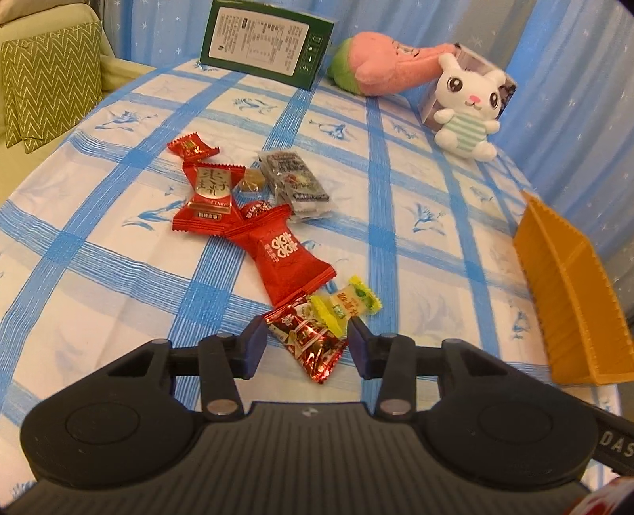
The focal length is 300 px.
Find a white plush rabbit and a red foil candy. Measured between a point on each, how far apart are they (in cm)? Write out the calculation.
White plush rabbit: pixel (467, 95), depth: about 39.3 cm
Red foil candy: pixel (309, 340), depth: about 16.9 cm
Gap across the image: about 40.9 cm
Depth gap = 39.3 - 16.9 = 22.4 cm
Straight-line distance = sqrt(gap across the image^2 + depth gap^2) = sqrt(40.9^2 + 22.4^2) = 46.6 cm
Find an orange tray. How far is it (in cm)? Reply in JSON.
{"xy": [560, 269], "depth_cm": 23.3}
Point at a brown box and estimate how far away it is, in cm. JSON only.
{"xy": [472, 61], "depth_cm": 40.5}
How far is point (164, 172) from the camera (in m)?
0.234
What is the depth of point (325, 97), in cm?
44.7
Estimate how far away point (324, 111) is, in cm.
40.2
